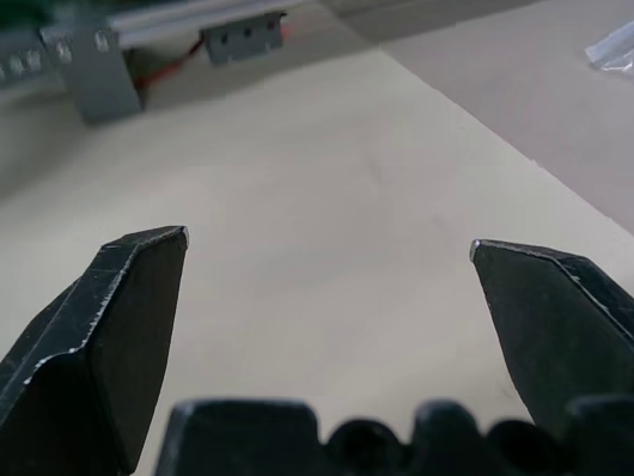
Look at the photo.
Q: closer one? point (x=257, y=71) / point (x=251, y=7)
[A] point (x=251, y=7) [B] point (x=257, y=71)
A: [A]
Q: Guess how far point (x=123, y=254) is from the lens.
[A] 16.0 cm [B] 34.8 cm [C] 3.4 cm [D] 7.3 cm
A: [D]
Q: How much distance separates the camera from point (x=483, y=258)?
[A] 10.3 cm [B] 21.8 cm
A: [A]
